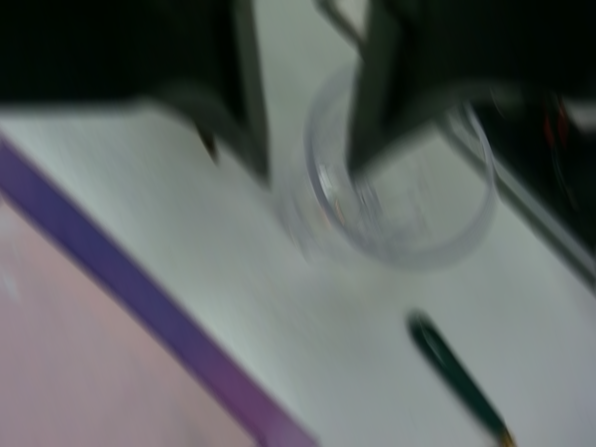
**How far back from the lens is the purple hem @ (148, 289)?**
19.2 cm from the camera.

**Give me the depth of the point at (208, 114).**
Around 8.1 cm.

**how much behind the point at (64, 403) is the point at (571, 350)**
It's 8.0 cm farther away.

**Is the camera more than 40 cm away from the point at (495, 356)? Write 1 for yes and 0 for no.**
0

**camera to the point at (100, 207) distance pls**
It's roughly 19.4 cm from the lens.

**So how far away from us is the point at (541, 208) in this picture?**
26.7 cm.

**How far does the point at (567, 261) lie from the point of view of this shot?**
Looks like 26.6 cm.

